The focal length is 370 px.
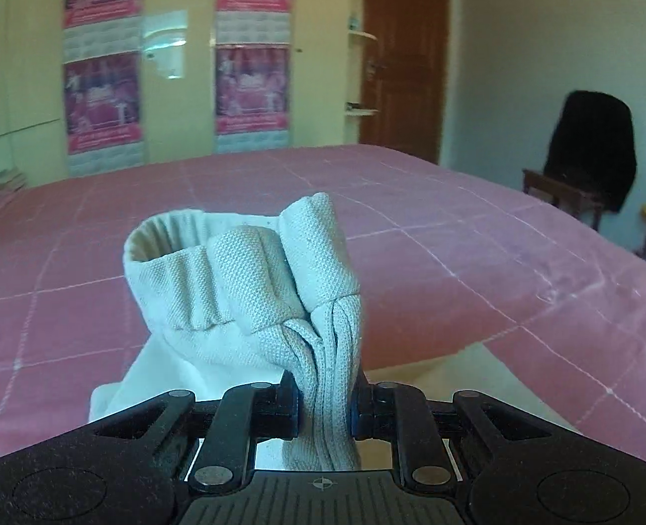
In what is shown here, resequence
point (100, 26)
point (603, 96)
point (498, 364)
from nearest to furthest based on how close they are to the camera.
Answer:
point (498, 364), point (100, 26), point (603, 96)

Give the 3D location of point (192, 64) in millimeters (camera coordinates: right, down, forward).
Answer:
(-628, -963, 1552)

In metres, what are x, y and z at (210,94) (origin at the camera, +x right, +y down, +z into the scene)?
(-0.555, -0.834, 1.659)

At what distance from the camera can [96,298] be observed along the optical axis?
0.445 meters

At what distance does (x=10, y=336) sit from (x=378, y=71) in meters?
2.743

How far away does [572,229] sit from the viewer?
73.5cm

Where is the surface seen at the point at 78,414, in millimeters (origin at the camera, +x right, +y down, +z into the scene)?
(-236, 143, 281)

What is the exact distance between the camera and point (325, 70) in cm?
187.0

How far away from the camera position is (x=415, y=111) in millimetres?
2779

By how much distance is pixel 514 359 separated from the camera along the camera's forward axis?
36.9cm

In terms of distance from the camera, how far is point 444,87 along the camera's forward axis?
2.801 m

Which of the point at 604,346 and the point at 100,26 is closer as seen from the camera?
the point at 604,346

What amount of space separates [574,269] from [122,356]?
717 millimetres

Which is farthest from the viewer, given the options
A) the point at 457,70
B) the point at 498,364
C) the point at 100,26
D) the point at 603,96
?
the point at 457,70

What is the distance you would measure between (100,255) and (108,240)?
61 millimetres

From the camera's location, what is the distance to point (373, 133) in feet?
8.829

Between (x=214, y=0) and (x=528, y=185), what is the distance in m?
1.991

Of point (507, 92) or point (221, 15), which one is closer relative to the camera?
point (221, 15)

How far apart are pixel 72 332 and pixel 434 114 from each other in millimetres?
3088

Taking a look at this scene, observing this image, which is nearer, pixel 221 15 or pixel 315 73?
pixel 221 15

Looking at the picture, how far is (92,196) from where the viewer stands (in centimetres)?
87.1

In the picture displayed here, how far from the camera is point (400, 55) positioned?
2507 mm

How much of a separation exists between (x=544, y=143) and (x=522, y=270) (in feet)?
7.369
